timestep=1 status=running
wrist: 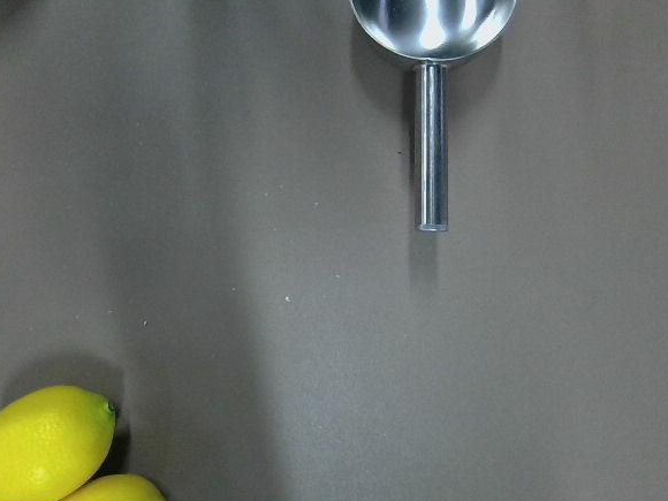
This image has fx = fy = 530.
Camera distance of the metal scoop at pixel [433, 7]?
Around 32.0 cm.
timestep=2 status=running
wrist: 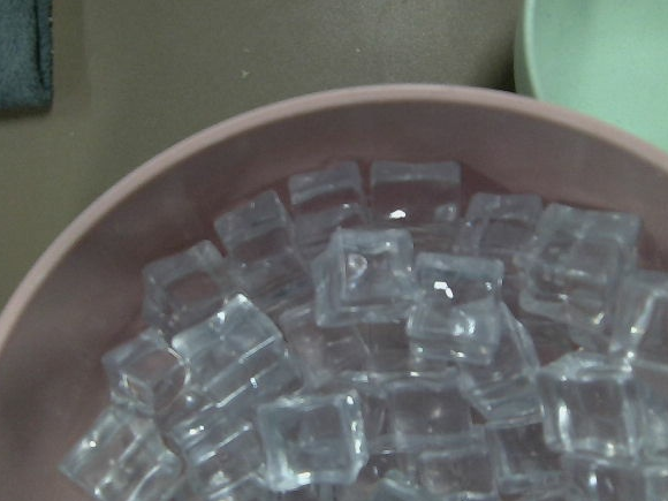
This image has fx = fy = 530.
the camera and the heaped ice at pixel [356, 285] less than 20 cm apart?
Yes.
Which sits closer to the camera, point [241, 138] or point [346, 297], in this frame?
Point [241, 138].
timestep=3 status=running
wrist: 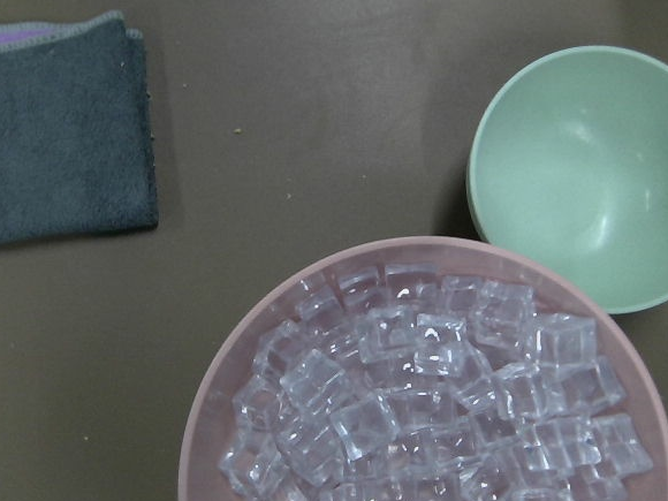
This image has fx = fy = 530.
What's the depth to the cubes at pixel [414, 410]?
Around 25.8 cm.
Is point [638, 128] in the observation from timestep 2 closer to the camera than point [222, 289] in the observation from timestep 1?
Yes.
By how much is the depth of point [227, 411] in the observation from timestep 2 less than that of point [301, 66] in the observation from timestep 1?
18.9 cm.
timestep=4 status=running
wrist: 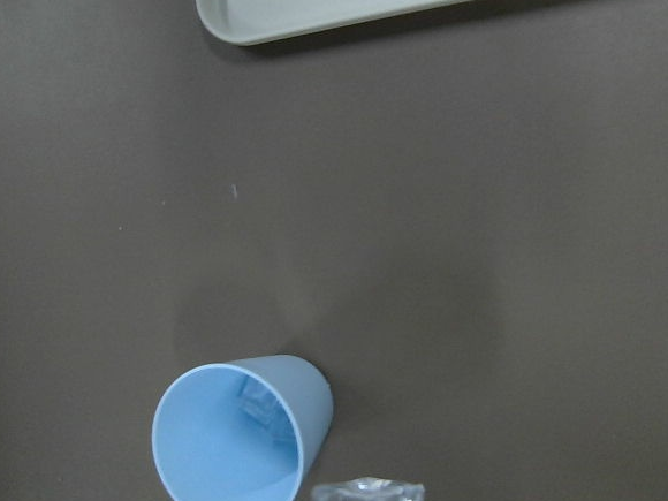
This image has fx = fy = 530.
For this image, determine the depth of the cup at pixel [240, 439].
Around 30.1 cm.
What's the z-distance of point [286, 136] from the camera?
Around 32.3 cm.
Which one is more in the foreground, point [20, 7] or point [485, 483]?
Point [485, 483].
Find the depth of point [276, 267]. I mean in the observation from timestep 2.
Around 15.2 cm.
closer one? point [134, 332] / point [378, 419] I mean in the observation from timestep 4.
Point [378, 419].
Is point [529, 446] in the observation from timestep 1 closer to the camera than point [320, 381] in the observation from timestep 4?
No.
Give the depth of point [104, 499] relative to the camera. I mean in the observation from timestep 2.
Around 14.7 cm.
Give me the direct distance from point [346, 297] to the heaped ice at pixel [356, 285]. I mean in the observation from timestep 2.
Around 0.5 cm.
